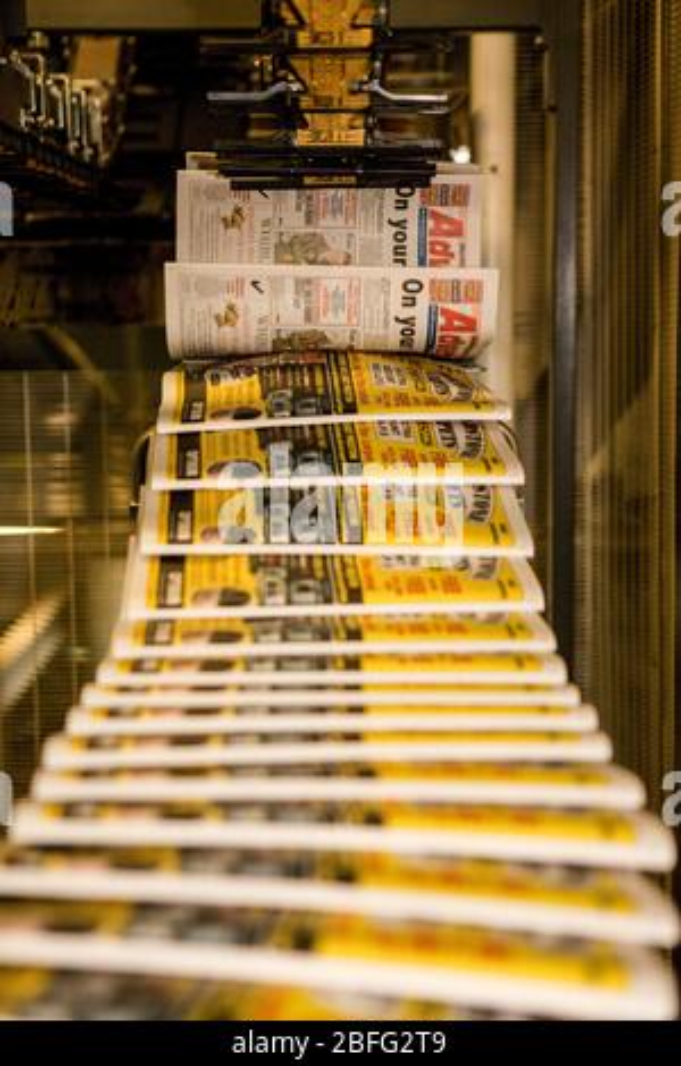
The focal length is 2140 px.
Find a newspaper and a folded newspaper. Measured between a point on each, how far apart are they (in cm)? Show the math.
Newspaper: pixel (350, 785), depth ≈ 133.3 cm
Folded newspaper: pixel (321, 720), depth ≈ 142.3 cm
Gap across the image ≈ 3.8 cm
Depth gap = 142.3 - 133.3 = 9.0 cm
Total distance = sqrt(gap across the image^2 + depth gap^2) = sqrt(3.8^2 + 9.0^2) = 9.8 cm
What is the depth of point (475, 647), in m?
1.55
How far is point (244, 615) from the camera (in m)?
1.61
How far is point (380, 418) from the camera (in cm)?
178.7
